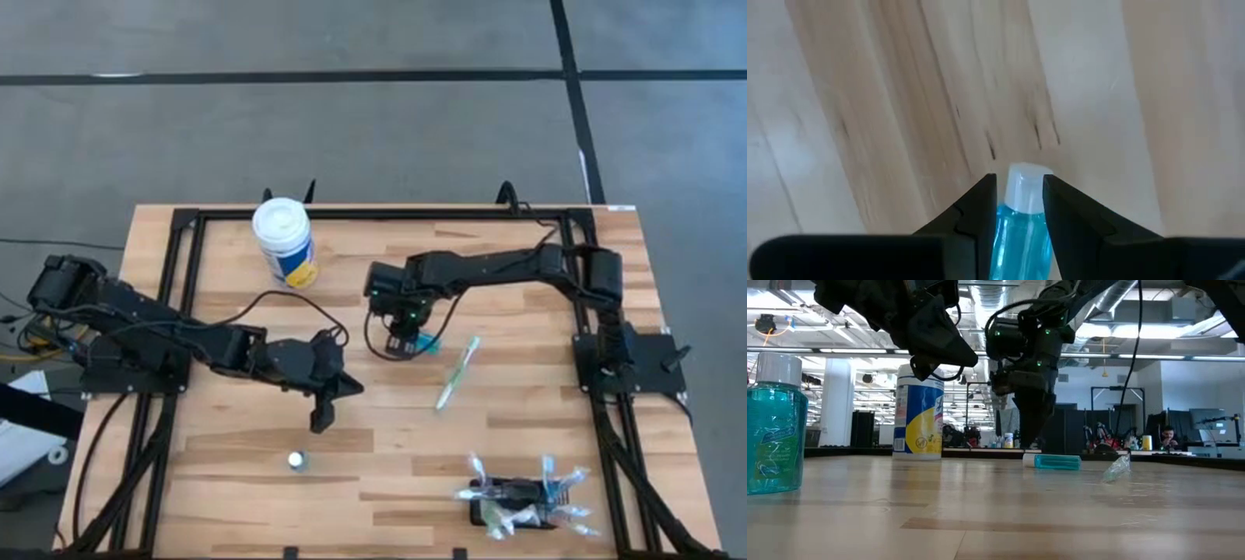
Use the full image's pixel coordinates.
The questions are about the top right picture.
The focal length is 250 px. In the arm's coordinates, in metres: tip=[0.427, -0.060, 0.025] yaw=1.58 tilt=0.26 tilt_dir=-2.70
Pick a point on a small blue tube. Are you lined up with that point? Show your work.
Small blue tube: pixel (1021, 225)
Where the gripper would land: (1021, 167)
Gap right in the image ≈ 0.001 m
Gap up in the image ≈ -0.031 m
Image right, in the arm's axes = (cos(yaw), sin(yaw)) = (cos(1.58), sin(1.58)) = (-0.009, 1.000)
Image up, in the arm's axes = (-sin(yaw), cos(yaw)) = (-1.000, -0.009)
Move = gap right · image right + gap up · image up = 0.001 · (-0.009, 1.000) + (-0.031) · (-1.000, -0.009) = (0.031, 0.001) m
Target = tip + move = (0.427, -0.060) + (0.031, 0.001) = (0.458, -0.059) m
Distance to move = √(0.031² + 0.001²) = 0.031 m
Lined up (within 0.02 m)? 0.031 ≥ 0.02, so no
